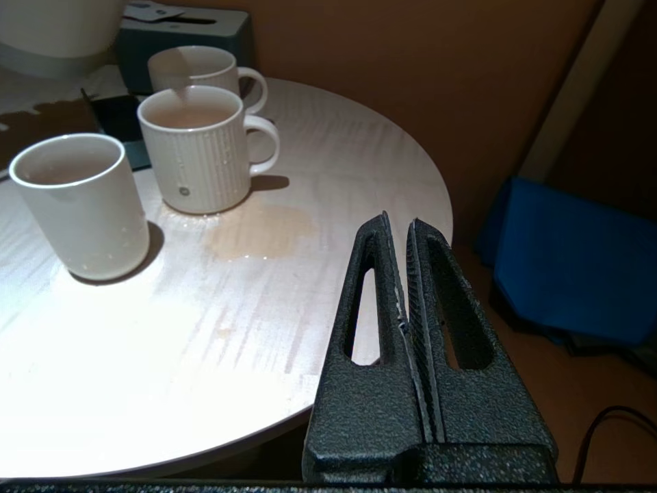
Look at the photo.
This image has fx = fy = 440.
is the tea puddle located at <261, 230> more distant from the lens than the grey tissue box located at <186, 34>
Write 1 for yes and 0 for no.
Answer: 0
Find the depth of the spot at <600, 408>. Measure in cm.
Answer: 75.7
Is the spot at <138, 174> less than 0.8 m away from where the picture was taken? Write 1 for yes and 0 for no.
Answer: 1
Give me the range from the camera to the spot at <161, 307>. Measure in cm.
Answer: 45.9
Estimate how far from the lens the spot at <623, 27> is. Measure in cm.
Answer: 74.0
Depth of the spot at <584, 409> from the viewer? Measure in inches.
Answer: 29.7
